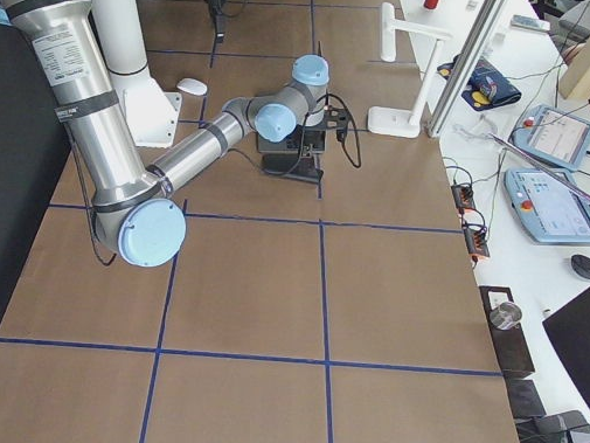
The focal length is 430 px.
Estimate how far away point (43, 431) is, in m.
0.923
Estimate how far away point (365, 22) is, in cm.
185.3
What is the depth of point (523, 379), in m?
1.060
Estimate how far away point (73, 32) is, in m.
0.589
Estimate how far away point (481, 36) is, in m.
1.139
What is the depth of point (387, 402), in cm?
95.6
